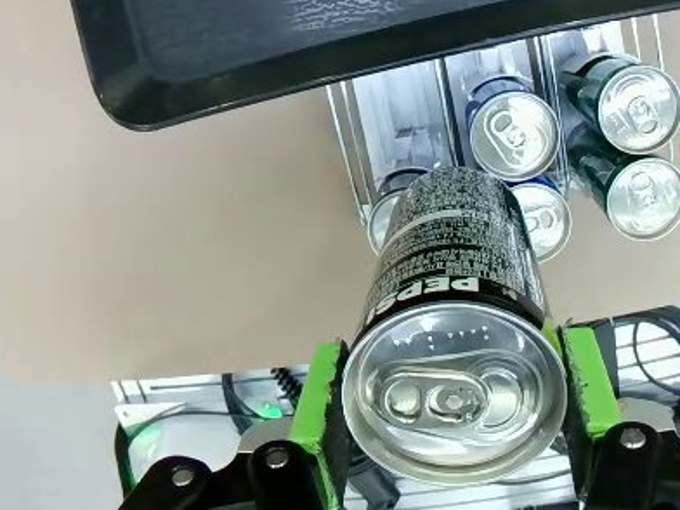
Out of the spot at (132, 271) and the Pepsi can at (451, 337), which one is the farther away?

the spot at (132, 271)

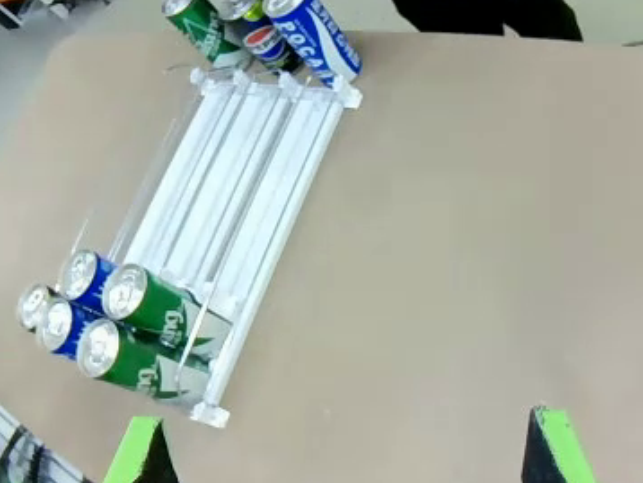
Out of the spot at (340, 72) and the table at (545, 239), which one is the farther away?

the spot at (340, 72)

